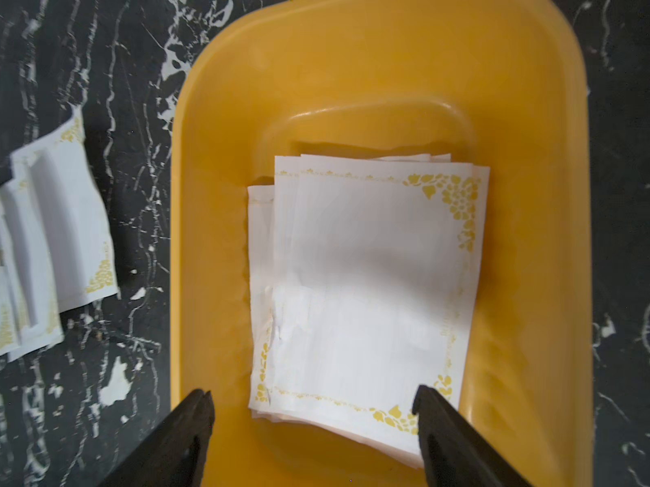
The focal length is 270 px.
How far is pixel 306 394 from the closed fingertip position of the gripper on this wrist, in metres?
0.07

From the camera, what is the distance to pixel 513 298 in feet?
0.43

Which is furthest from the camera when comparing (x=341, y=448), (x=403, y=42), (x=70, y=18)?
(x=70, y=18)

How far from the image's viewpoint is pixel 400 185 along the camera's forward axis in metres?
0.15

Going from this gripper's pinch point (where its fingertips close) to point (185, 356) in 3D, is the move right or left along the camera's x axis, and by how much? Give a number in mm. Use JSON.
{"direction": "left", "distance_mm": 61}

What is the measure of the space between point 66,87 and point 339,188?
0.867ft

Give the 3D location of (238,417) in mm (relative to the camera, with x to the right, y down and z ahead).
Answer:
(-48, 90, 148)

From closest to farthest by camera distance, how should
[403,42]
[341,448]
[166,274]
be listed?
[403,42], [341,448], [166,274]

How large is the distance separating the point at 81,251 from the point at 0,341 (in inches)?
4.82

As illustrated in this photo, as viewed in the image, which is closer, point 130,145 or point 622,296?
point 622,296

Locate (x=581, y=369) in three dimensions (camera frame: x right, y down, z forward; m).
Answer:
(0.087, 0.040, 0.096)

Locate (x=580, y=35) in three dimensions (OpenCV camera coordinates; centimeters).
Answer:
(13.5, -10.3, 15.2)

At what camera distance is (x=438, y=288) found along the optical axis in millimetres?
142

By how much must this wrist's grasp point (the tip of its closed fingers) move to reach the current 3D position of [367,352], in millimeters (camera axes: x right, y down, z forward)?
(26, 4, 54)

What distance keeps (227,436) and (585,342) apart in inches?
6.28

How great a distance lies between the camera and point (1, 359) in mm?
242

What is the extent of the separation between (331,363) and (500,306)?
92 millimetres

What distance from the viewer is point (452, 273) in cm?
14.1

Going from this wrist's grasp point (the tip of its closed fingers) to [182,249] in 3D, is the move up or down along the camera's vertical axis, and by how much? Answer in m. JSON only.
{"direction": "up", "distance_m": 0.049}

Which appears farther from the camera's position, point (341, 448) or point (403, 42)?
point (341, 448)

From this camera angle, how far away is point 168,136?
206 millimetres

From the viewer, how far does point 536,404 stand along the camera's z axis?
11.5 cm

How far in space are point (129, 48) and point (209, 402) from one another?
10.34 inches

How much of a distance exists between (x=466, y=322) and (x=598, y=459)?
0.10 meters

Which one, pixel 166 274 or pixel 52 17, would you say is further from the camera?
pixel 52 17

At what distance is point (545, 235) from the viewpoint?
0.11m

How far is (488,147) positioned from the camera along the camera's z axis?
14.6cm
